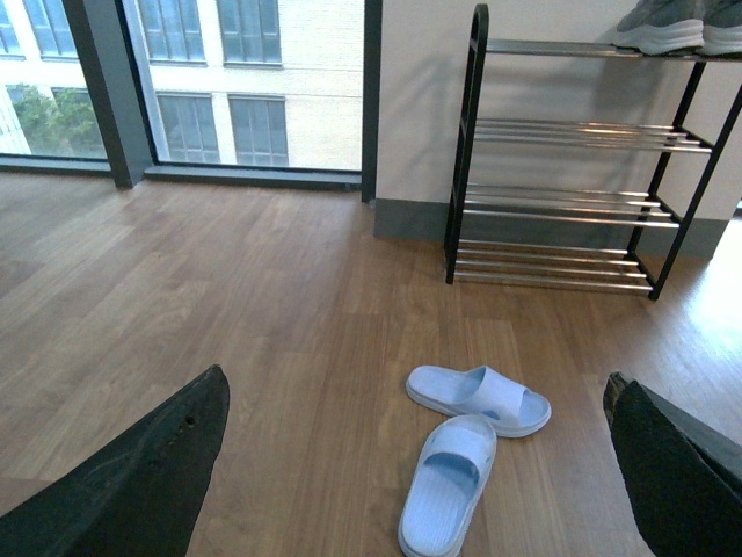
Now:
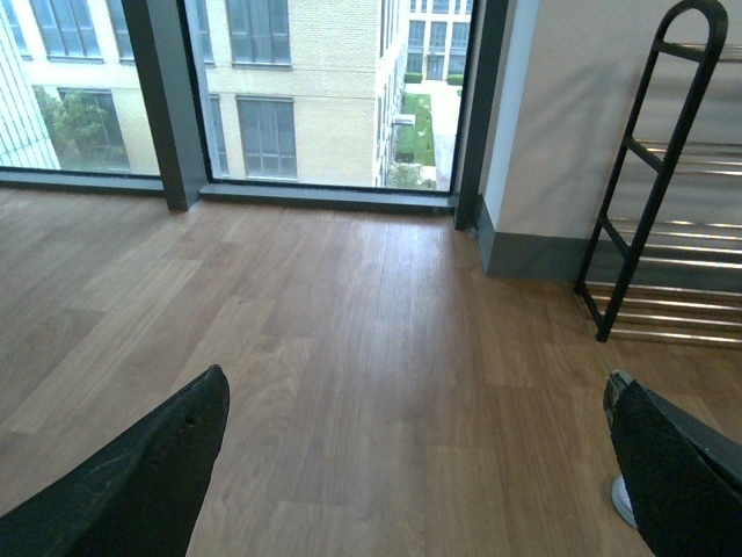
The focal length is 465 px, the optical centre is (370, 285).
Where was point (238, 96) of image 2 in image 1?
[230, 95]
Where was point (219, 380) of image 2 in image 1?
on the gripper
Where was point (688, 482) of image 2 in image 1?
on the gripper
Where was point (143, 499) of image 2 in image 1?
on the gripper
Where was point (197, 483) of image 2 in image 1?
on the gripper
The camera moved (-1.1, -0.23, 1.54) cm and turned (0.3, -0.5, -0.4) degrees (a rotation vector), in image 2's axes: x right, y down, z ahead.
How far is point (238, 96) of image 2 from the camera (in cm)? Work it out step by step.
Match in image 1: (230, 95)
Lens distortion: small
Without the rotation = (230, 95) rotated by (-0.3, 0.5, 0.4) degrees = (236, 97)
Disparity in x = 236 - 238 = -2 px, too small to triangulate
Depth by eye ≈ 139.2 cm
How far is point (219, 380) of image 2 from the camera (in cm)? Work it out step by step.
Match in image 1: it moves with the camera, so can't triangulate
Depth by eye ≈ 9.4 cm
